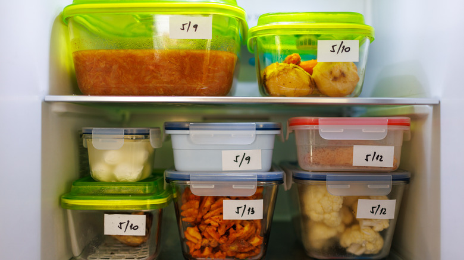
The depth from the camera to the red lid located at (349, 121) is fifty-four centimetres.
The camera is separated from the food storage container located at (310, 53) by fifty-seven centimetres.
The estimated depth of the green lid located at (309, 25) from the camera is fifty-five centimetres.
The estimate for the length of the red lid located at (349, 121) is sixteen centimetres.
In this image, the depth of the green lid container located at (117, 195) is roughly fifty-six centimetres.
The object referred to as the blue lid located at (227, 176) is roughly fifteen centimetres long.
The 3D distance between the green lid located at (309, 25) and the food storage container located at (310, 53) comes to four centimetres.
